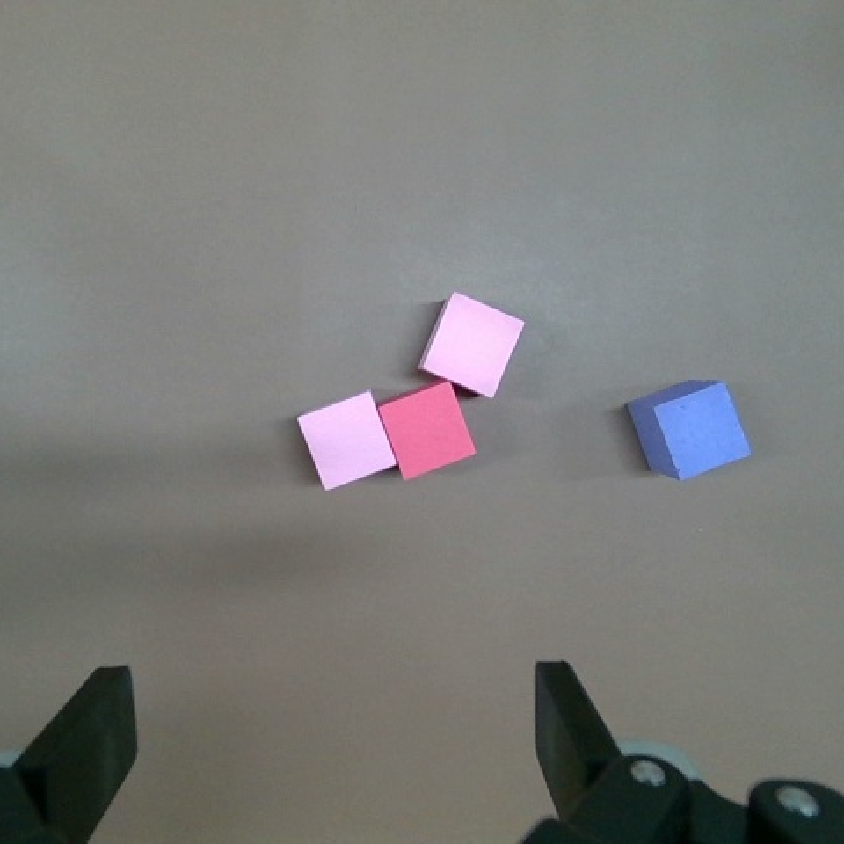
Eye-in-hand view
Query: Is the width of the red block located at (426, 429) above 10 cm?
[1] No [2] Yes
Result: 1
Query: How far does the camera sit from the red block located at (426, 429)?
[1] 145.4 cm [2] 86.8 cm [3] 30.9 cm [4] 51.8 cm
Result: 4
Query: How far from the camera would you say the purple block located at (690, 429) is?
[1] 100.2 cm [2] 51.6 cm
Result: 2
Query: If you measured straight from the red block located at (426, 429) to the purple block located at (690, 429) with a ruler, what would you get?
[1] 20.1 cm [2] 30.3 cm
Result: 1
